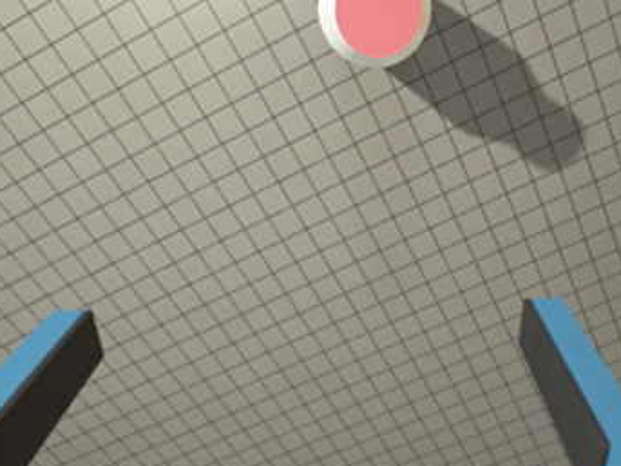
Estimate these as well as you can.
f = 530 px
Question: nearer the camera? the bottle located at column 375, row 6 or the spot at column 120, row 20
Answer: bottle located at column 375, row 6

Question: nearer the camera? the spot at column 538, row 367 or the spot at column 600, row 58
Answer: spot at column 538, row 367

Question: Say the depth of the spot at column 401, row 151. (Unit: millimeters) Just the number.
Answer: 355

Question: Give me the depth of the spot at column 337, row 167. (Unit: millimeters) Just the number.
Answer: 364

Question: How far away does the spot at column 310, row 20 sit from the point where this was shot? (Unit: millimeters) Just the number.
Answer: 328

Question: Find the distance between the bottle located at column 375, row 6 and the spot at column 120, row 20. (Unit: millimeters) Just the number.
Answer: 216

